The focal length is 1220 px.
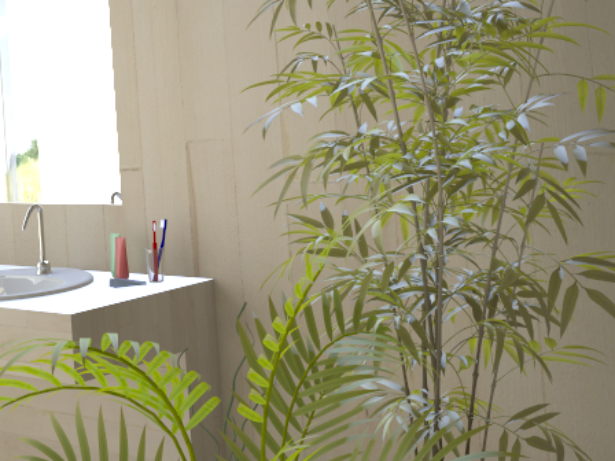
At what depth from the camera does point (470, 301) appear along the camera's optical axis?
8.20ft

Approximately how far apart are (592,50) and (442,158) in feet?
2.21

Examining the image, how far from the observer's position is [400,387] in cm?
251

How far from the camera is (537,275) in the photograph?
2.87 m

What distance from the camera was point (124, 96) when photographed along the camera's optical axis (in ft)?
11.9

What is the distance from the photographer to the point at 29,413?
3888mm

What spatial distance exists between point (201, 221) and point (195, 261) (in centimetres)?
12

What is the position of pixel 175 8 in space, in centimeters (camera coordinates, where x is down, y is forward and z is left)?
(-64, 346, 38)

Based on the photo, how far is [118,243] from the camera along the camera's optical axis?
3.52 m

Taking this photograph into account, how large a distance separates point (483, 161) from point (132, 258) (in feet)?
5.59

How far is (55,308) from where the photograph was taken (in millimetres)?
3201

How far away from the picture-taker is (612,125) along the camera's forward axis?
2.70 metres

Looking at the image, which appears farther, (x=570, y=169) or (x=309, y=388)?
(x=570, y=169)

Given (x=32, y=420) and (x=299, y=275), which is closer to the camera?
(x=299, y=275)

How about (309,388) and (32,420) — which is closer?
(309,388)

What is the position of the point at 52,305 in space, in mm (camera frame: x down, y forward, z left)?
(194, 3246, 671)

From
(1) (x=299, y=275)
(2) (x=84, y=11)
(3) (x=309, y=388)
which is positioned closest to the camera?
(3) (x=309, y=388)

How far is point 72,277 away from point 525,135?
1.78 meters

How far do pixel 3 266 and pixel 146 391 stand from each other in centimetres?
232

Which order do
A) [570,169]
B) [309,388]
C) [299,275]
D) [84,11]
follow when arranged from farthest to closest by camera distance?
[84,11]
[299,275]
[570,169]
[309,388]

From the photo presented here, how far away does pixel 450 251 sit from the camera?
233cm

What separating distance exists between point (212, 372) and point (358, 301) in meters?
1.39

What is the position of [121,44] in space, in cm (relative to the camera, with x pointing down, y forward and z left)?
(-56, 362, 56)
